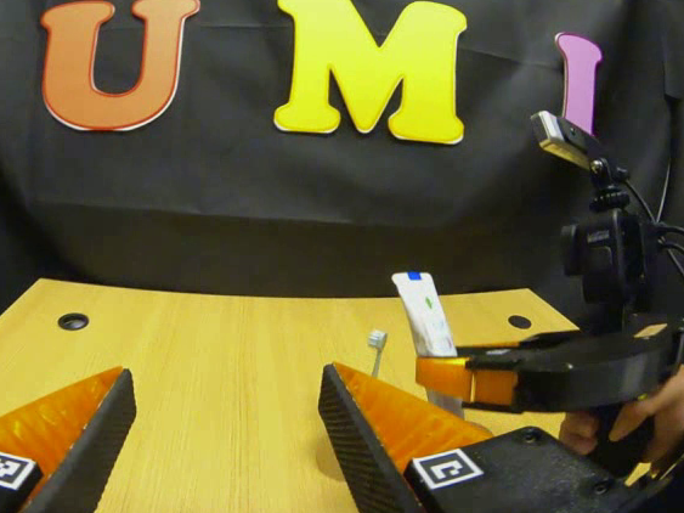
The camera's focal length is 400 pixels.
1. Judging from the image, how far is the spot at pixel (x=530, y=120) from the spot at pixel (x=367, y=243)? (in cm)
The distance is about 44.4 cm.
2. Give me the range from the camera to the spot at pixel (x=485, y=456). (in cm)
8.1 cm.
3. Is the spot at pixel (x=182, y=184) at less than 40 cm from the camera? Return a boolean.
false
